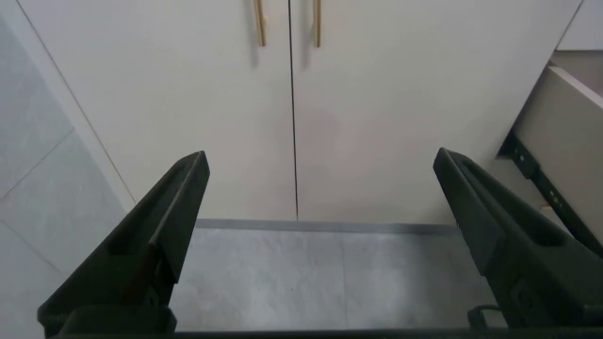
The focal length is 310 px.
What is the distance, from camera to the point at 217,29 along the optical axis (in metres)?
0.478

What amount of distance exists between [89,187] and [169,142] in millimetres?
212

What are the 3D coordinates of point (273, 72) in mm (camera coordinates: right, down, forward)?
(-45, -173, 528)

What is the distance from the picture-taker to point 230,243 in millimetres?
912

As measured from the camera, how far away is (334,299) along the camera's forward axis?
788mm

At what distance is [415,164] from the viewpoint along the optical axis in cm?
66.9

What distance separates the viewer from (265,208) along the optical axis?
790 mm

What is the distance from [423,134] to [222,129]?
15.66 inches

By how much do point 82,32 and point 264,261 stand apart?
2.147 ft

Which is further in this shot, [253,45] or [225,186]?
[225,186]

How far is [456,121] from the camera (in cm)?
58.6

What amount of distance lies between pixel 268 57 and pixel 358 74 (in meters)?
0.154

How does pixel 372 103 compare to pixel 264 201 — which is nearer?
pixel 372 103

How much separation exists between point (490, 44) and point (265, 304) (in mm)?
725

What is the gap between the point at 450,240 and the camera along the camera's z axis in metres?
0.911

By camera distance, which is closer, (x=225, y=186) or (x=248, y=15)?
(x=248, y=15)

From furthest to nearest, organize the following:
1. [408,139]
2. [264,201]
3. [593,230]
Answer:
[264,201], [408,139], [593,230]

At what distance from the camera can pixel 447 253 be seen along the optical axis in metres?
0.880

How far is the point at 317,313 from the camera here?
765 mm

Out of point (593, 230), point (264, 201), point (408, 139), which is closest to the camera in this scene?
point (593, 230)

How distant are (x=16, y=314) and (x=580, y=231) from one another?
91.0cm

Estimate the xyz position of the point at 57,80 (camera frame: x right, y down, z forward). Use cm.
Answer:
(-43.2, -16.6, 54.4)

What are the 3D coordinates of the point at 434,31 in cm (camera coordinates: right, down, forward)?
(20.7, -21.9, 47.1)
